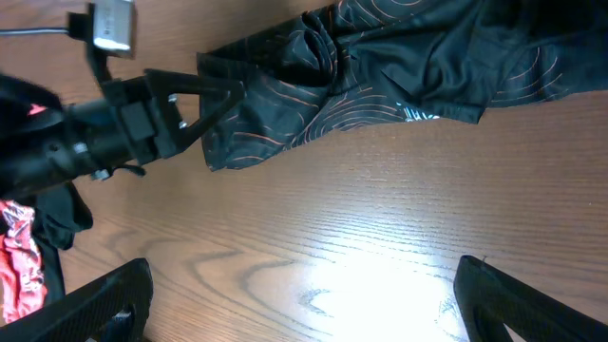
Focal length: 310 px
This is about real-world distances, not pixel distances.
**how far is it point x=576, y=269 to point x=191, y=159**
0.442 m

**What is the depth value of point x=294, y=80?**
0.342 m

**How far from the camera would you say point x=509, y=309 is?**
0.071 m

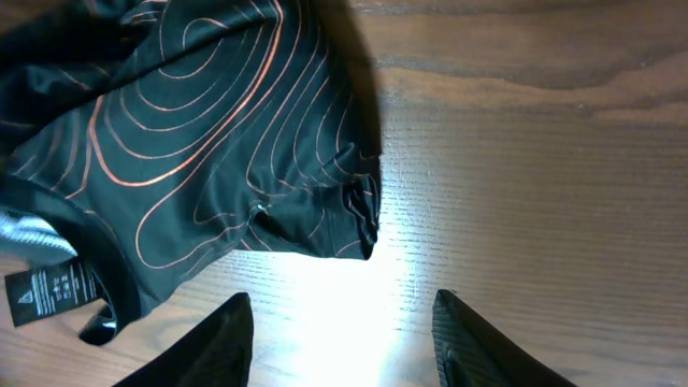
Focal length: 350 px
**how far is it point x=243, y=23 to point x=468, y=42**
0.112 m

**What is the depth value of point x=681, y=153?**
0.181 m

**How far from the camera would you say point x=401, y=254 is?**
0.234 m

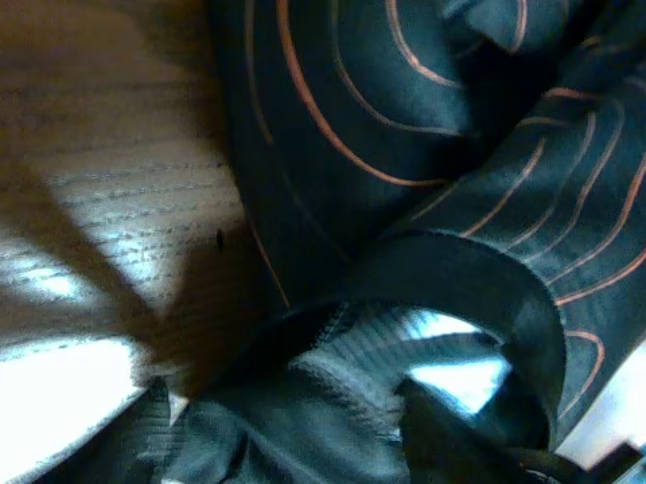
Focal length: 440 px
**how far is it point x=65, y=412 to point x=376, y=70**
0.104 m

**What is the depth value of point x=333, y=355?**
0.091 m

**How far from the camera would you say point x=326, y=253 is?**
0.098 m

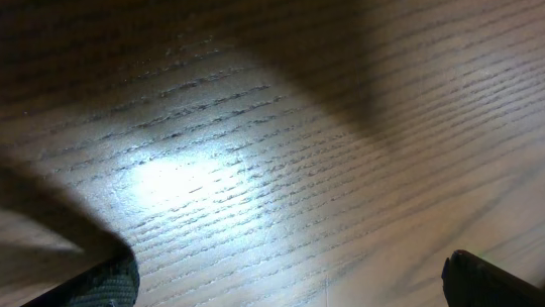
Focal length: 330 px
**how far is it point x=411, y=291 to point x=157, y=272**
0.145 m

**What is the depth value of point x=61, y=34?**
0.065 m

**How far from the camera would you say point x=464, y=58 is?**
0.107 m

